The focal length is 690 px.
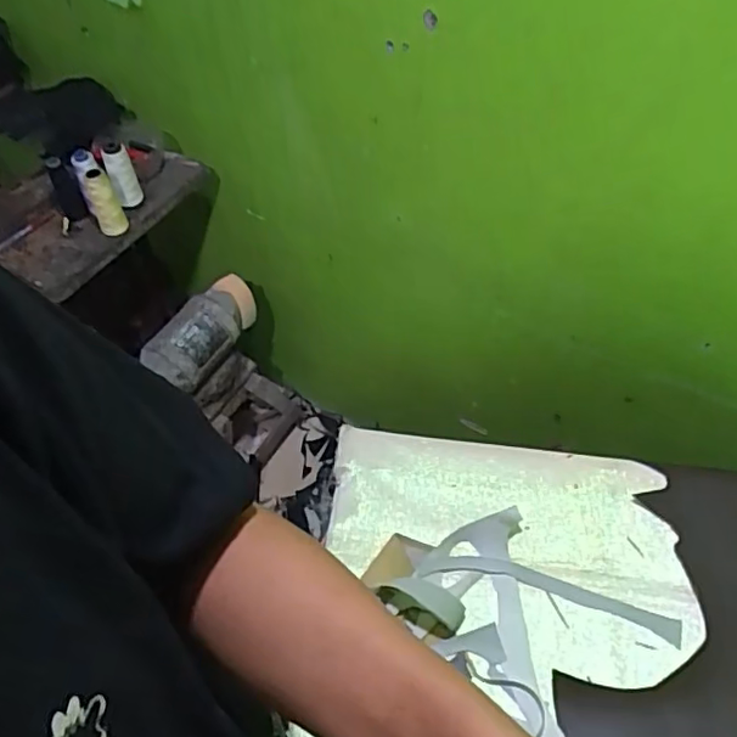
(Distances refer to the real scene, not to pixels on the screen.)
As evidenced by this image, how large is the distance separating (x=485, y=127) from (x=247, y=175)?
1.659 feet

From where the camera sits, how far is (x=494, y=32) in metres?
0.846

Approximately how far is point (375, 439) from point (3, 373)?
24.97 inches

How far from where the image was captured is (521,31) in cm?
85.4

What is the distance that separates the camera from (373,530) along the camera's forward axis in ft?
2.628

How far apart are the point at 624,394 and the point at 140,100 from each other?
1041 mm

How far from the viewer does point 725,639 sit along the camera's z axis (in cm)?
71.2

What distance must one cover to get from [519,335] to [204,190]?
692 millimetres

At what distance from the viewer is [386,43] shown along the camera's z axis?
3.046 ft

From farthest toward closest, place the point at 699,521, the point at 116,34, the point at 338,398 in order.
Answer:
the point at 338,398 → the point at 116,34 → the point at 699,521

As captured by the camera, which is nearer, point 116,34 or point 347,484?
point 347,484

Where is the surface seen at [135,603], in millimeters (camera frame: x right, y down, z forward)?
(-104, 105, 306)

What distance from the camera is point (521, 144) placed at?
1022mm

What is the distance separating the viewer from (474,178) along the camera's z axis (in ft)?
3.572

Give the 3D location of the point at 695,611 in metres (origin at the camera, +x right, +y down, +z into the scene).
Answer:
(0.341, 0.254, 0.719)

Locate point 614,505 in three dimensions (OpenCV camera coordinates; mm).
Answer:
(281, 156, 783)

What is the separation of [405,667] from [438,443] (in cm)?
53.9

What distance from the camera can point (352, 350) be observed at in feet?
4.851

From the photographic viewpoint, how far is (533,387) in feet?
4.010

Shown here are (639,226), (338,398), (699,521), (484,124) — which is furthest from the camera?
(338,398)

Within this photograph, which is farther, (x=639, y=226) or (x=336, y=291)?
(x=336, y=291)

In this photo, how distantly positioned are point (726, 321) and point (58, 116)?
48.62 inches
